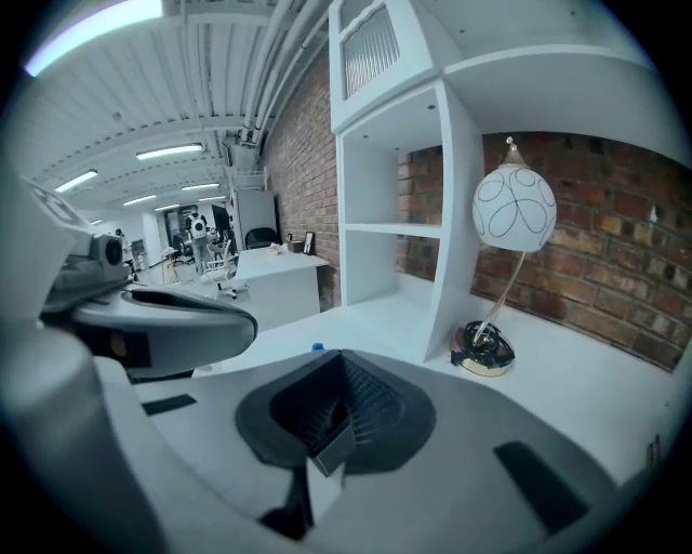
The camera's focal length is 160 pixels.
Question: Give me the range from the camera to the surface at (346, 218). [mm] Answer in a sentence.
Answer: In this image, the depth of the surface at (346, 218) is roughly 417 mm.

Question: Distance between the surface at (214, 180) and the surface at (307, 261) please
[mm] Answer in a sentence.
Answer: The 3D distance between the surface at (214, 180) and the surface at (307, 261) comes to 4525 mm.

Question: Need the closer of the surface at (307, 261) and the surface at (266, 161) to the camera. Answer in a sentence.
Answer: Measured from the camera, the closer of the surface at (307, 261) and the surface at (266, 161) is the surface at (307, 261).

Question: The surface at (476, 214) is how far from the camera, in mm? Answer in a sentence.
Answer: The z-distance from the camera to the surface at (476, 214) is 201 mm.

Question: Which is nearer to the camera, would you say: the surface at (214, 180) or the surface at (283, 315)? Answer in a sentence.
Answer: Of the surface at (214, 180) and the surface at (283, 315), the camera is closer to the surface at (283, 315).

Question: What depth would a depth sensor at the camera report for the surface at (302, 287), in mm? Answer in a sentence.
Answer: The camera is separated from the surface at (302, 287) by 1073 mm.

